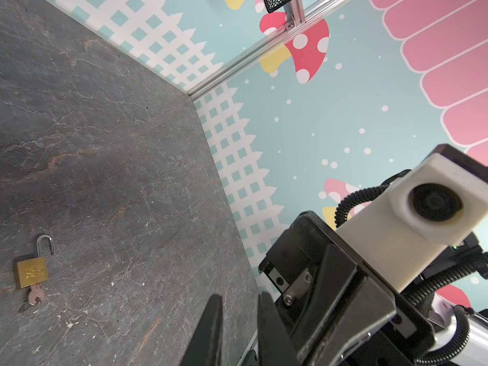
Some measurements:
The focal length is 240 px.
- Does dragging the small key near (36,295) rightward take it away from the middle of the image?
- No.
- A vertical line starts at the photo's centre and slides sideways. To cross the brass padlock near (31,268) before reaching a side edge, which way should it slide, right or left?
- Left.
